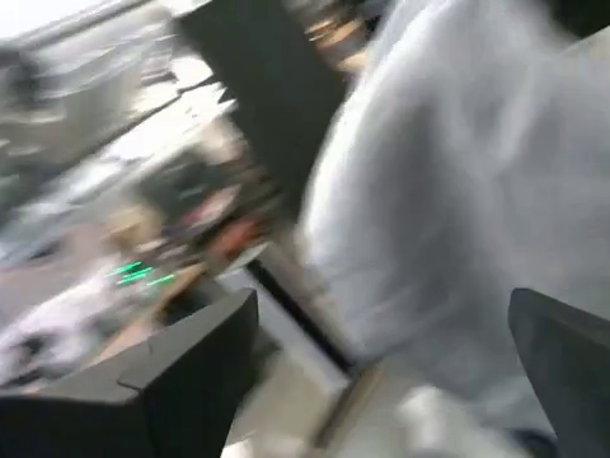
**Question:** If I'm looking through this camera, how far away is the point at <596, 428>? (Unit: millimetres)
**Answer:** 69 millimetres

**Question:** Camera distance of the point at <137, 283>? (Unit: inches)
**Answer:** 114.3 inches

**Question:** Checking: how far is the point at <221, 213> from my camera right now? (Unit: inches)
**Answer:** 131.5 inches

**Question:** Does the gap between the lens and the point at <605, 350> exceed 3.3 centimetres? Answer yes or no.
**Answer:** yes

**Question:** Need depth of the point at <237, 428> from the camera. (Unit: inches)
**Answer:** 99.1 inches

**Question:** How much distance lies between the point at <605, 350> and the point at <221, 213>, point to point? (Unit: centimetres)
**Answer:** 334.9 centimetres

